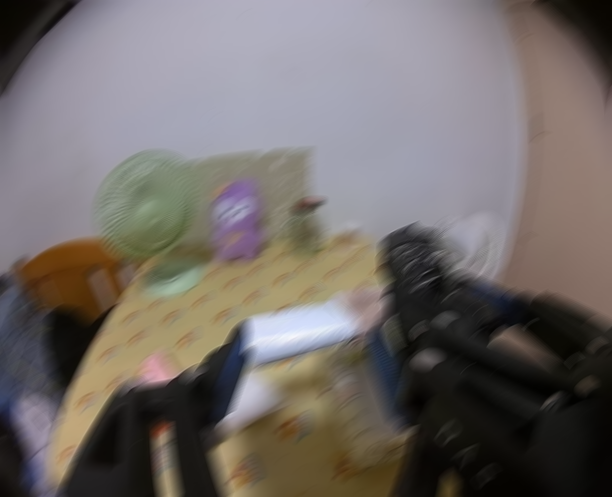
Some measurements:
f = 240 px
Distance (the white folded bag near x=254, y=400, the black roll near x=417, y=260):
22.8cm.
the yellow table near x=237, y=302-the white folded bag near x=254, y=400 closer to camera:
The white folded bag.
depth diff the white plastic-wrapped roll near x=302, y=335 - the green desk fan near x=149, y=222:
-25.3cm.
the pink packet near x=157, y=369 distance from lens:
25.9cm.
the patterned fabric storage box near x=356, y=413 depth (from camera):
16.3cm.
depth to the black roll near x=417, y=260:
12.8cm.
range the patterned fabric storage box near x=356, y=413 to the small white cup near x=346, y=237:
51.7cm.
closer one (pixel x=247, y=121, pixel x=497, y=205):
Pixel x=247, y=121.
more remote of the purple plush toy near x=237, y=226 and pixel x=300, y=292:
The purple plush toy near x=237, y=226.
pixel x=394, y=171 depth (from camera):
68.6cm.
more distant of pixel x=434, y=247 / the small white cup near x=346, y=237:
The small white cup near x=346, y=237.
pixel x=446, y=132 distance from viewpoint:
63.9cm.
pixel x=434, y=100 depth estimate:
57.7cm.
